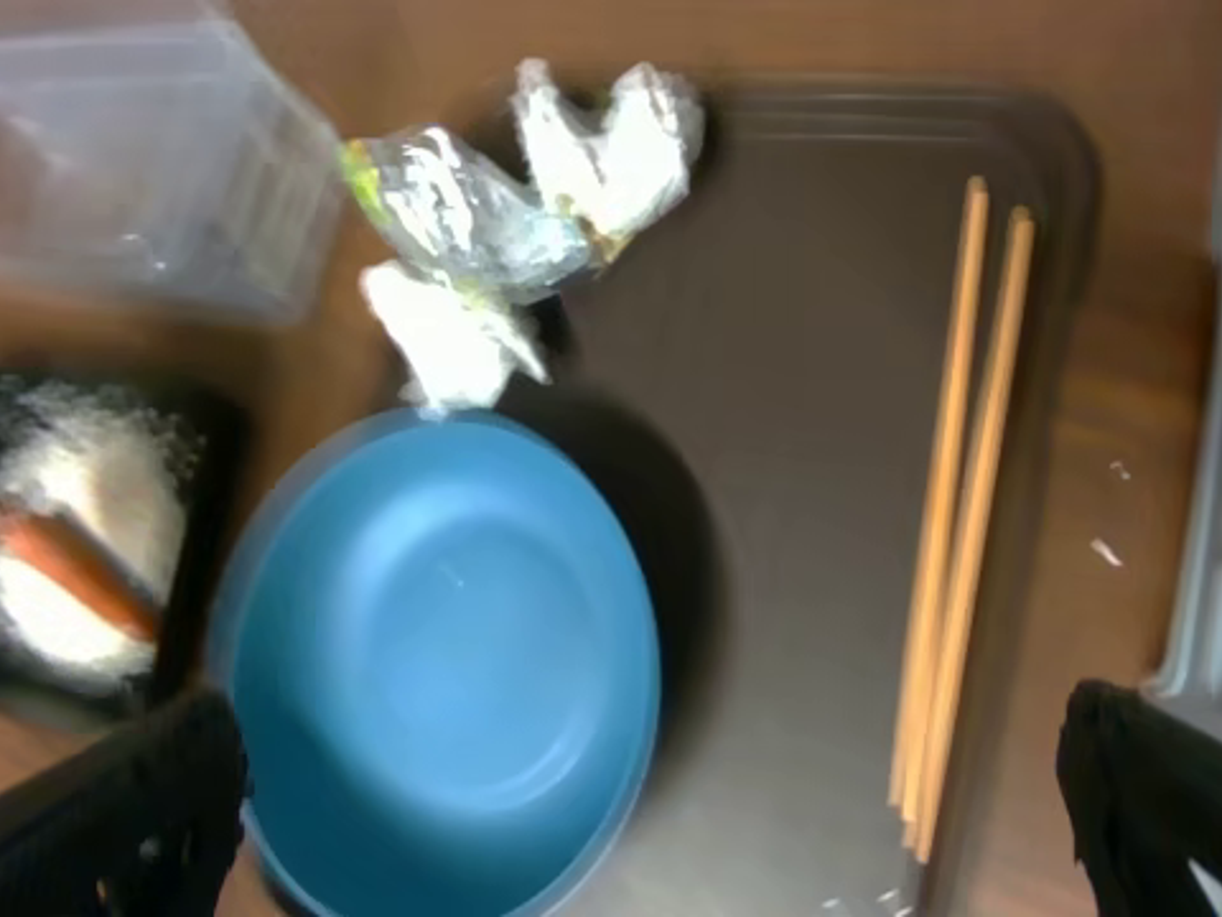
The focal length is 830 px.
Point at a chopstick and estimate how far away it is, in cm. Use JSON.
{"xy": [1017, 255], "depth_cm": 31.9}
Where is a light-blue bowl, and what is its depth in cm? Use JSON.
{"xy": [434, 638], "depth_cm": 37.2}
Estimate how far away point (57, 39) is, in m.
0.448
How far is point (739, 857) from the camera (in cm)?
31.0
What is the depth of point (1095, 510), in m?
0.292
